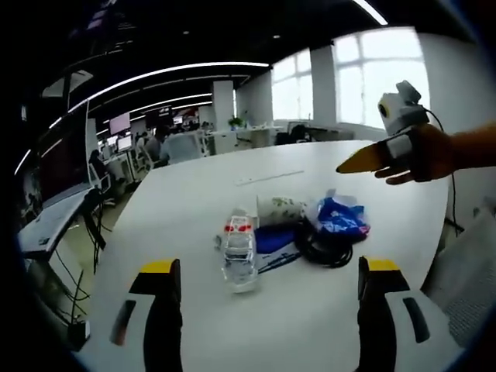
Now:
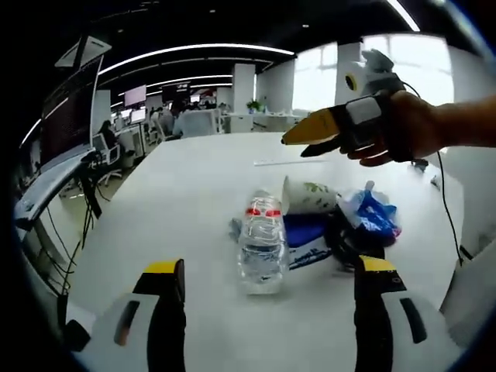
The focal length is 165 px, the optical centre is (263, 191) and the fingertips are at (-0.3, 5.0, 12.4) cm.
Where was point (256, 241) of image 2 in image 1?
[233, 251]
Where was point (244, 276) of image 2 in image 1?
[226, 279]
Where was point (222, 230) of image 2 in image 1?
[208, 245]
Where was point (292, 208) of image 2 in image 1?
[262, 221]
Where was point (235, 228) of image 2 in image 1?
[218, 242]
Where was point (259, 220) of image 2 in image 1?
[233, 235]
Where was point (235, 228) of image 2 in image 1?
[219, 242]
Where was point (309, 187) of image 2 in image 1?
[275, 202]
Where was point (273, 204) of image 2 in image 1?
[247, 220]
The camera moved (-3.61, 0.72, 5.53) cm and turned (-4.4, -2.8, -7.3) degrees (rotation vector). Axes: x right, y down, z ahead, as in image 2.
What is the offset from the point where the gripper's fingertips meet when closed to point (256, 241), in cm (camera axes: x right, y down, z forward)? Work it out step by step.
In image 1: (233, 251)
Lens distortion: too large to triangulate
Estimated depth: about 17.9 cm
Right of the camera: about -0.9 cm
Down from the camera: about 5.6 cm
Offset = (right, down, depth) - fingertips = (-0.9, 5.6, 17.9) - (-0.3, 5.0, 12.4) = (-0.6, 0.6, 5.5) cm
Between the fingers? no
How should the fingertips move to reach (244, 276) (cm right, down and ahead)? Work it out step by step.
In image 1: (226, 279)
Lens distortion: too large to triangulate
Estimated depth: about 18.6 cm
Right of the camera: about -2.4 cm
Down from the camera: about 10.7 cm
Offset = (right, down, depth) - fingertips = (-2.4, 10.7, 18.6) - (-0.3, 5.0, 12.4) = (-2.1, 5.7, 6.2) cm
Between the fingers? no
